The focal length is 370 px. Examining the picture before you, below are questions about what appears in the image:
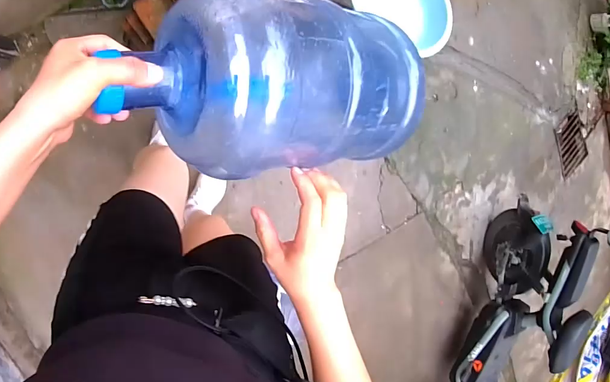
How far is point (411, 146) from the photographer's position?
1552 millimetres

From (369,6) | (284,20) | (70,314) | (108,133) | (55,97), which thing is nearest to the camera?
(55,97)

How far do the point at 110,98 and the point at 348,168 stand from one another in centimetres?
127.0

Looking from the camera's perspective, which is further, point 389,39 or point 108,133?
point 108,133

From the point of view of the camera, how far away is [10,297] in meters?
1.248

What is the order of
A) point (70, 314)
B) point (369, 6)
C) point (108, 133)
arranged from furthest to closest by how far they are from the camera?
point (108, 133) → point (369, 6) → point (70, 314)

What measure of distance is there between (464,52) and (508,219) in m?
0.879

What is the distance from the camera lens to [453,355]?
1.986 metres

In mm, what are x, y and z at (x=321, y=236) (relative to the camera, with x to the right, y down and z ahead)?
(18, 46, 379)

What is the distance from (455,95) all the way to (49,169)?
177.0cm

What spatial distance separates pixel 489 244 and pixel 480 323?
0.408 m

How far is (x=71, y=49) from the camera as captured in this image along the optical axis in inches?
9.20

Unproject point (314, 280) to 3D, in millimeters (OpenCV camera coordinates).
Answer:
(13, 95, 387)

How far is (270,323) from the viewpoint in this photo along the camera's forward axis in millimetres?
475

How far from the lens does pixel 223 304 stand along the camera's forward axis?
44.7 centimetres

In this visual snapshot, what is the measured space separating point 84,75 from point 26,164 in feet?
0.268

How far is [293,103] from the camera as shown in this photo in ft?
0.990

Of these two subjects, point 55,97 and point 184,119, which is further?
point 184,119

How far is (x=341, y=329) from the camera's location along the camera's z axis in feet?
1.326

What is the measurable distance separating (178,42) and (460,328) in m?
2.169

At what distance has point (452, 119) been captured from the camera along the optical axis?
62.49 inches

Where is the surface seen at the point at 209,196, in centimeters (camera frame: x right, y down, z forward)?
(-34.8, 1.8, 131.0)
